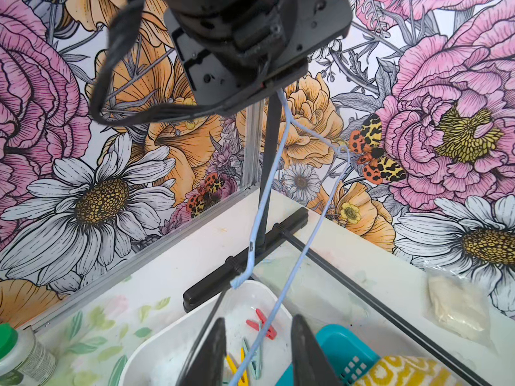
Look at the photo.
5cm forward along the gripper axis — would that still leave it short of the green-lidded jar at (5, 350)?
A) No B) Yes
B

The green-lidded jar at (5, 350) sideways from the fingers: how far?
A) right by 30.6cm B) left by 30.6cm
B

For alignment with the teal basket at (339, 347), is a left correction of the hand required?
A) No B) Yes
A

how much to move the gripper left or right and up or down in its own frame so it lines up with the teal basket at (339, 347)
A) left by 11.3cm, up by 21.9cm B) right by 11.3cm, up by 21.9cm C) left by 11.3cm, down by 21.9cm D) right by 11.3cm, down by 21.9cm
D

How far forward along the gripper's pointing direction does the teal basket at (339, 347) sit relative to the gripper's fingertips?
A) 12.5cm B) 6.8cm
A

